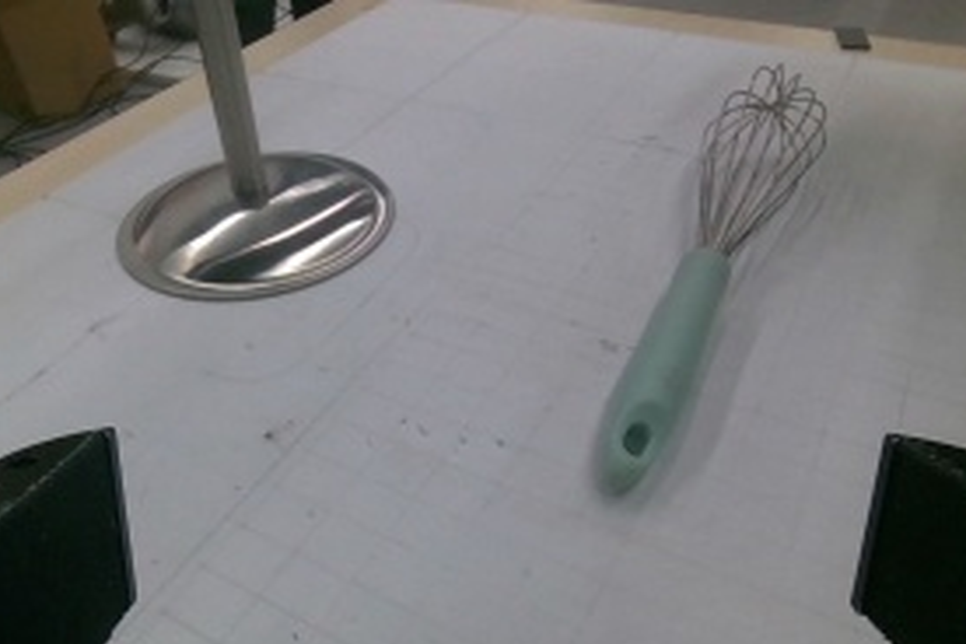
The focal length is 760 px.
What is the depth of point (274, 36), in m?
0.61
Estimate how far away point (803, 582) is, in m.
0.24
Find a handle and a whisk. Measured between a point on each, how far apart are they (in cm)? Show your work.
Handle: at (649, 393), depth ≈ 27.3 cm
Whisk: at (764, 134), depth ≈ 45.5 cm
Difference across the image ≈ 20.5 cm
Depth difference = 45.5 - 27.3 = 18.2 cm
Total distance = √(difference across the image² + depth difference²) = √(20.5² + 18.2²) = 27.4 cm
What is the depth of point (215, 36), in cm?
34.3
